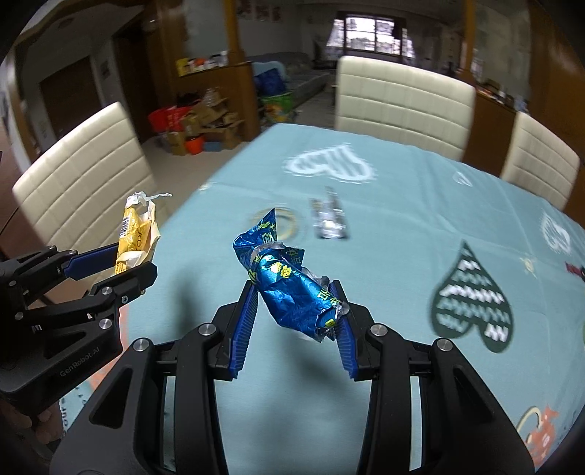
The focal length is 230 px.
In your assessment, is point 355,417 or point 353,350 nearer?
point 353,350

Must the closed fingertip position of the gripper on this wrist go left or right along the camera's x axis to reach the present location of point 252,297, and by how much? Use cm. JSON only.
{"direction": "left", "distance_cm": 2.0}

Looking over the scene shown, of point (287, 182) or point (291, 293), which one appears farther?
point (287, 182)

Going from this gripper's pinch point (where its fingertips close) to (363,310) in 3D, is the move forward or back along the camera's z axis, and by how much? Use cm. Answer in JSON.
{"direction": "back", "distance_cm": 4.1}

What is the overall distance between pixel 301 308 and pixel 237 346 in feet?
0.105

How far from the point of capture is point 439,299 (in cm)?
21.5

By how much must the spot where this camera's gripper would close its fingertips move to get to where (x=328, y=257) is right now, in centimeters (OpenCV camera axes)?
(4.3, -0.9, 14.0)

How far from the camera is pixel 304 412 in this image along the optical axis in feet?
0.502

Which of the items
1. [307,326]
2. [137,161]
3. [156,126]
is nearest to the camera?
[307,326]

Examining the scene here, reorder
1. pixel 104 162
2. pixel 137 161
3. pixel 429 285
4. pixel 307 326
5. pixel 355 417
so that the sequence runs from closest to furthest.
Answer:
1. pixel 307 326
2. pixel 355 417
3. pixel 429 285
4. pixel 104 162
5. pixel 137 161

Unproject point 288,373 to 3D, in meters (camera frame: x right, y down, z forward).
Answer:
(-0.003, 0.129, 0.180)

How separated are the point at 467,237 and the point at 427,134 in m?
0.388

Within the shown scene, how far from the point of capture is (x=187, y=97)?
1884mm

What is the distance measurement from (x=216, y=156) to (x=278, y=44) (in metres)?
3.378

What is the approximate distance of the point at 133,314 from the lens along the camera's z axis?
21.9cm

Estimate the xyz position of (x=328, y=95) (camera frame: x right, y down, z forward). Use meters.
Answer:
(0.672, -2.551, 3.544)

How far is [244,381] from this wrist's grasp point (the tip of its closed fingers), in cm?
12.0

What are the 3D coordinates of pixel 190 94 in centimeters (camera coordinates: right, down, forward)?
(-107.3, -148.1, 188.1)

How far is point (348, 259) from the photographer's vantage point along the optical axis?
26.4cm

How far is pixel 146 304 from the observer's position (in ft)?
0.755

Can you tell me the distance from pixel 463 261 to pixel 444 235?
0.165ft

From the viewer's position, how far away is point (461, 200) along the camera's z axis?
1.078ft

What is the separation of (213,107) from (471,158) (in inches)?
85.06

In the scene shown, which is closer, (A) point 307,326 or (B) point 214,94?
(A) point 307,326

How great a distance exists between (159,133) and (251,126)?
3.722 feet

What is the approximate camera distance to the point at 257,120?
7.055 ft

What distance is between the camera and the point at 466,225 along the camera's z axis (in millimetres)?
288
